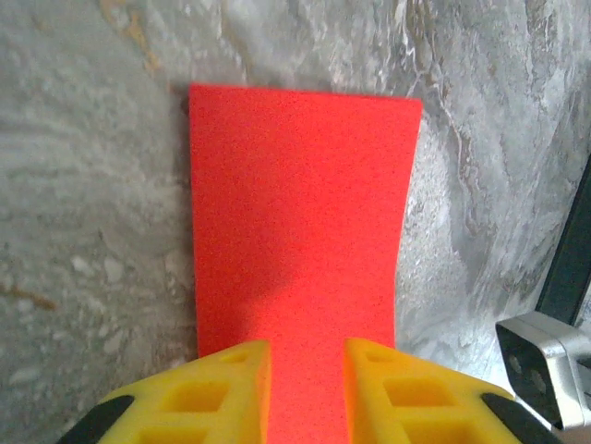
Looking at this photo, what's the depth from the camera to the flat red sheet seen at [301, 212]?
4.0 inches

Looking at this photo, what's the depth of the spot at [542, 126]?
10.3 inches

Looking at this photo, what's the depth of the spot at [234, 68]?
3.1 inches

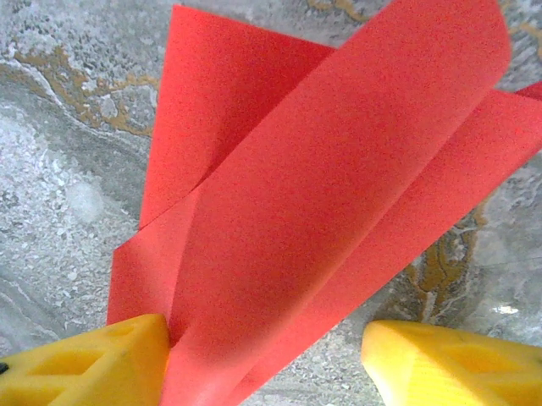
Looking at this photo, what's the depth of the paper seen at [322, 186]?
3.0 inches

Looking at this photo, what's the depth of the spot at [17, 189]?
3.9 inches

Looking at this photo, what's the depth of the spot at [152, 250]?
3.6 inches

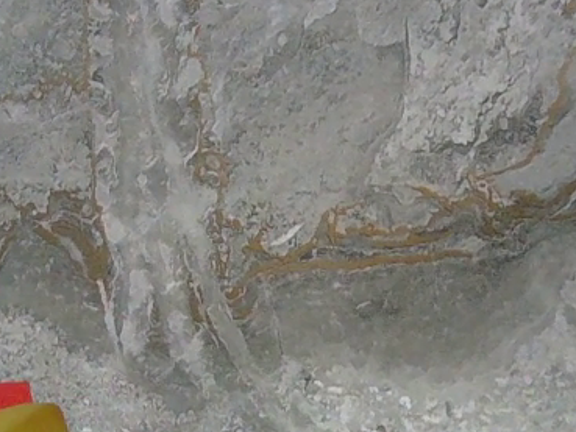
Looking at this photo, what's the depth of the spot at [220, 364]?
6.8 inches

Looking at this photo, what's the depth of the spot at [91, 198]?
7.3 inches

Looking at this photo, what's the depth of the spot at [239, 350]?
6.6 inches

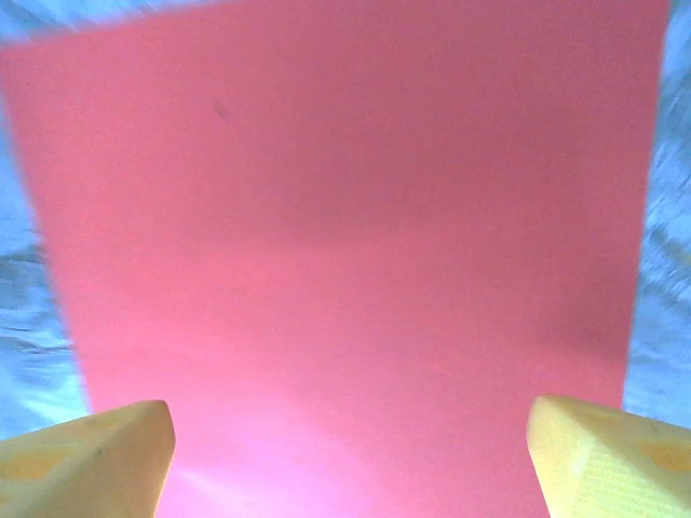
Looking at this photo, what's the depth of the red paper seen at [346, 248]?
4.8 inches

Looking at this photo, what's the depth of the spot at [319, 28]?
4.2 inches

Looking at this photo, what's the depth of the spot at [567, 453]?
3.1 inches

